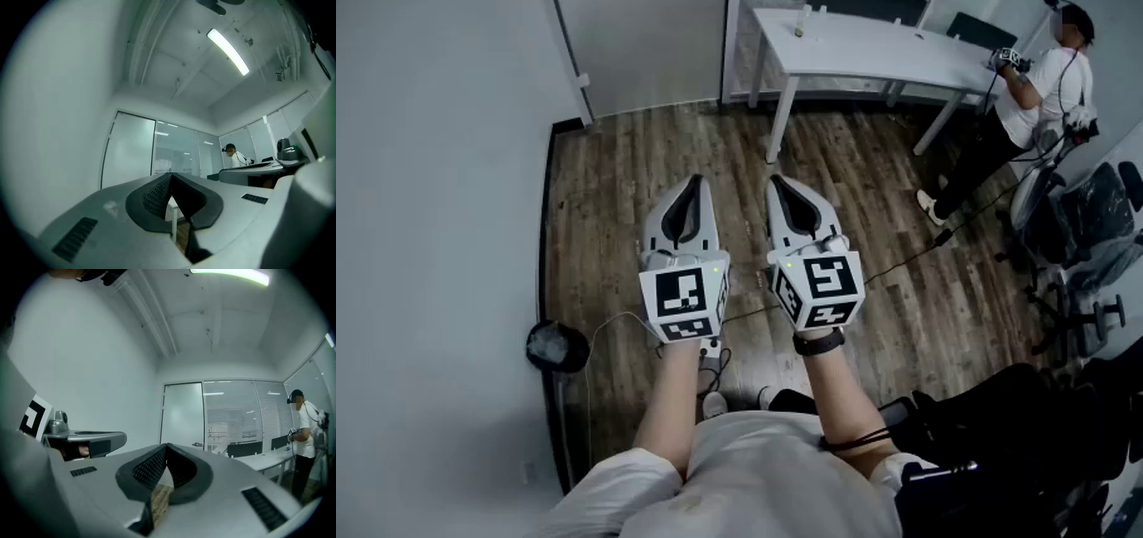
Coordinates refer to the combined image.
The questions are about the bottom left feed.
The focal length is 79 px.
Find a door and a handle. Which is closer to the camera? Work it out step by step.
Door: at (180, 416), depth ≈ 165.7 cm
Handle: at (197, 444), depth ≈ 139.8 cm
Depths: 139.8 < 165.7
Closer to the camera: handle
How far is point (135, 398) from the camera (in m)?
1.365
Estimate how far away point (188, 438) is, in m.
1.488
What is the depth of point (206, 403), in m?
1.543
